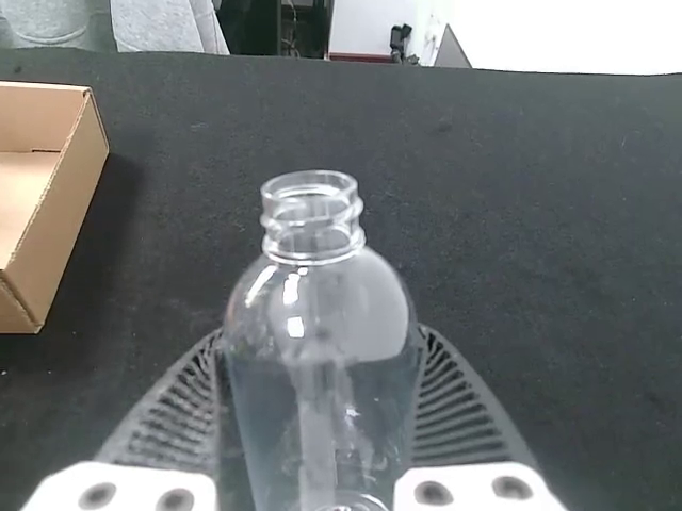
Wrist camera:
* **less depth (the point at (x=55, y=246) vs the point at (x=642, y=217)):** The point at (x=55, y=246).
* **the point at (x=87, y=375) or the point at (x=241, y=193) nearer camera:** The point at (x=87, y=375).
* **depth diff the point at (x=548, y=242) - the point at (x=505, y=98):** -11 centimetres.
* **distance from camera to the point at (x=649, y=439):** 24 centimetres.
